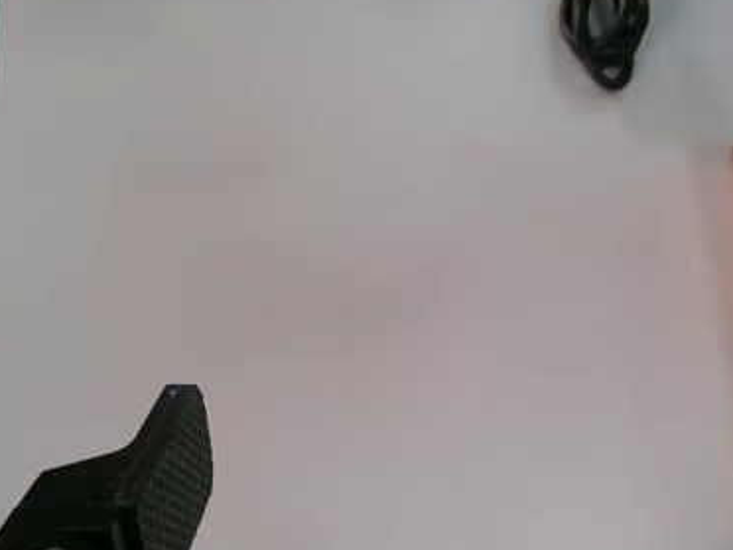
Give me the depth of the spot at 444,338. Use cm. Approximately 37.6 cm.
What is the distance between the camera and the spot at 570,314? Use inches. About 15.4 in from the camera.
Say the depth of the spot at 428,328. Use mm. 377 mm, roughly.
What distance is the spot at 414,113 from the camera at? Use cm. 43.2 cm from the camera.
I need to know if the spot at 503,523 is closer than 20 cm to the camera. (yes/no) No.
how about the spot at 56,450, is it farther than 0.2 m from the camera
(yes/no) Yes.
